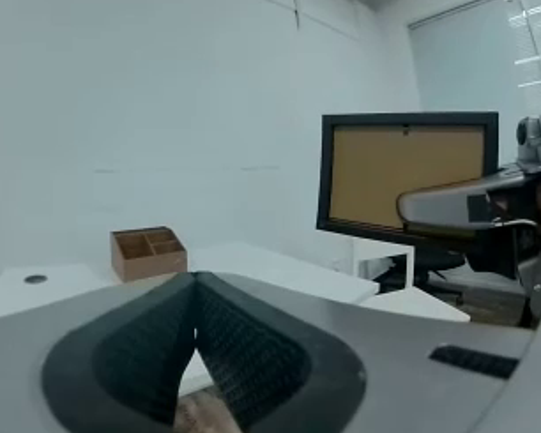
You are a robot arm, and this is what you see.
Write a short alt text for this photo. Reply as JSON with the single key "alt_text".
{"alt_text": "Wrist-camera view of a room with white tables, a brown compartment box and a dark-framed board beside a robotic gripper"}
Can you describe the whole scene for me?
The view looks past dark gripper fingers towards white tables in a room with pale walls. A brown box with compartments sits on a table to the left, and a dark-framed panel with a tan surface is on the right. Part of another robotic device reaches in front of the panel from the right edge.
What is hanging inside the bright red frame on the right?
The frame on the right is black or dark, not bright red, and it holds a plain tan panel.
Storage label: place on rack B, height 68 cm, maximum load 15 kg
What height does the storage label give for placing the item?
68 cm
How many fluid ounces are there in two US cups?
16 fluid ounces
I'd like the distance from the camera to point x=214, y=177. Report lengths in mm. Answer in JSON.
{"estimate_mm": 1285}
